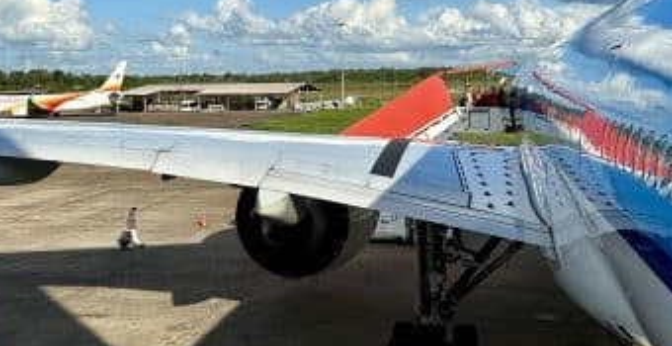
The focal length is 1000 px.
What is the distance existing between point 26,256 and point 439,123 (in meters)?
8.96

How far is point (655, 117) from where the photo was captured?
5551mm

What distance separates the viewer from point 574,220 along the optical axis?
8025 mm

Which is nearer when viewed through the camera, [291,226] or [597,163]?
[597,163]

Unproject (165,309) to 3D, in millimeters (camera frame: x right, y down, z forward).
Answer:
(-2509, 2003, 14564)

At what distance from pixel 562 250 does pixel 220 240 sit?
13503 mm

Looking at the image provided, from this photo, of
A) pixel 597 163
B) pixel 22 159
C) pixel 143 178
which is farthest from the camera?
pixel 143 178

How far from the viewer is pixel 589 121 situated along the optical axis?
803 cm

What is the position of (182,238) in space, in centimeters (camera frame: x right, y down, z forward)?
(-332, 142, 2151)

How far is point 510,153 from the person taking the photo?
1339 cm

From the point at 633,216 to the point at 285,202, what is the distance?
524 cm

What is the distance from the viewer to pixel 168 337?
1295cm

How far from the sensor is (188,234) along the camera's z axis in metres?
22.0

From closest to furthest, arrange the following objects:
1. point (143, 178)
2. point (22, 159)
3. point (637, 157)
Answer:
point (637, 157) < point (22, 159) < point (143, 178)

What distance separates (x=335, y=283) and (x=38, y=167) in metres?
6.02

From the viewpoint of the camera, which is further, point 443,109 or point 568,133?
point 443,109

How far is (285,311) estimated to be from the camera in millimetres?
14483

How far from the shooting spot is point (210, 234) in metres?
22.0

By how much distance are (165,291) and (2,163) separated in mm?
4943

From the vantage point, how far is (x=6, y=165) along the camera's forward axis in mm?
11494

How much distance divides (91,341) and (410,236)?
369 inches

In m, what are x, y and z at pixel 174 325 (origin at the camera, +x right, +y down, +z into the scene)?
(-2.20, 2.08, 13.59)
